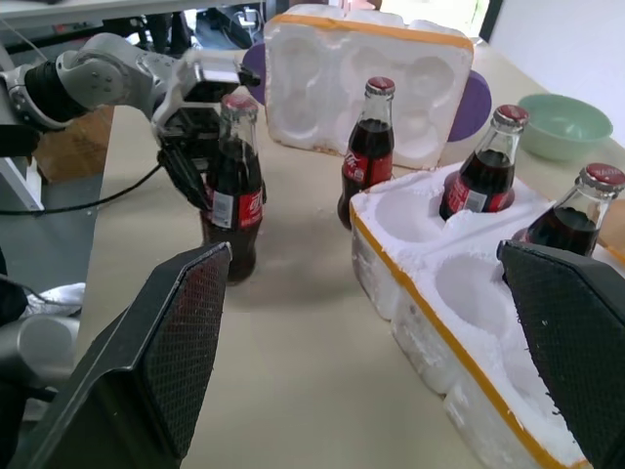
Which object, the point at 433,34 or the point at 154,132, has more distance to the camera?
the point at 433,34
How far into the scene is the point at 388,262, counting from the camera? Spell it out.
thirty-two centimetres
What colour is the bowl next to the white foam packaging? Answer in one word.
Green
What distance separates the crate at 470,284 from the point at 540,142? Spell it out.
thirty-eight centimetres
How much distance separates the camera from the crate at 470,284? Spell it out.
thirty-two centimetres
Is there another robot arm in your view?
Yes, another robot arm is at the upper left.
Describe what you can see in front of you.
Another robot arm is at a glass bottle of dark cola on a table, with more such bottles standing on the table and in a white foam tray, and a second foam piece and a bowl behind them.
